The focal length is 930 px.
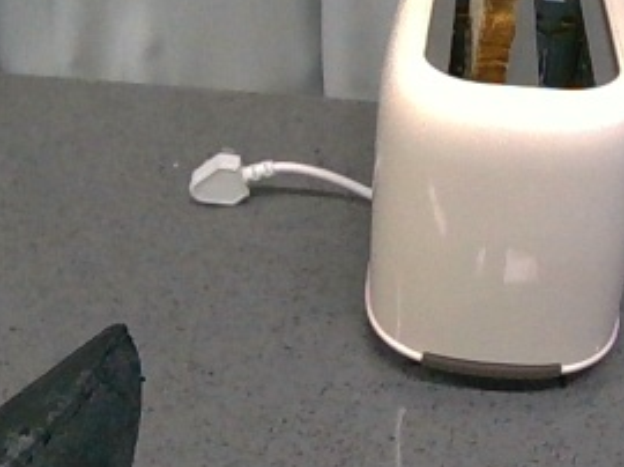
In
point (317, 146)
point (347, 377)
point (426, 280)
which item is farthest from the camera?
point (317, 146)

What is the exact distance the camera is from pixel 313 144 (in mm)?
675

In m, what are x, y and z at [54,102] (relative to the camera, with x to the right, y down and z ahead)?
(-0.196, -0.102, 0.739)

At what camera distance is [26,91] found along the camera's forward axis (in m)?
0.75

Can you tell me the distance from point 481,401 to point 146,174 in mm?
296

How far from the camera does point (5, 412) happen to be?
0.285 ft

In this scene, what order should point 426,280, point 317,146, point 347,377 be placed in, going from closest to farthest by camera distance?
point 426,280
point 347,377
point 317,146

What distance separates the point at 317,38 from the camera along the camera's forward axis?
723 millimetres

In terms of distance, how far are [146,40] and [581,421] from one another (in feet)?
1.54

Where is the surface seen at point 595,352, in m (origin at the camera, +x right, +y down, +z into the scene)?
(0.146, 0.061, 0.464)

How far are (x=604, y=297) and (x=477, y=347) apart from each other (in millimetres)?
68

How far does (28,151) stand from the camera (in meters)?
0.68

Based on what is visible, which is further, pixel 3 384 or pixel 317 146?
pixel 317 146

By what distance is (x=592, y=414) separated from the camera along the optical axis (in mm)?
460

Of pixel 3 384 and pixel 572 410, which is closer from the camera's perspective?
pixel 572 410

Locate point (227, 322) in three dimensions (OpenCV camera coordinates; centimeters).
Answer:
(-4.5, 4.9, 52.3)

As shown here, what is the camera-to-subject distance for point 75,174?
2.145 feet

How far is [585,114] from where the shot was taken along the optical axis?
0.38 m

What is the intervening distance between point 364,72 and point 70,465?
2.145ft

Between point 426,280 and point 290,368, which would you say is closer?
point 426,280

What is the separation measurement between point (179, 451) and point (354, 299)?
136 millimetres

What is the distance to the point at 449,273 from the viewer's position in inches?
17.07

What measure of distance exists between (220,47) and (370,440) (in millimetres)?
391
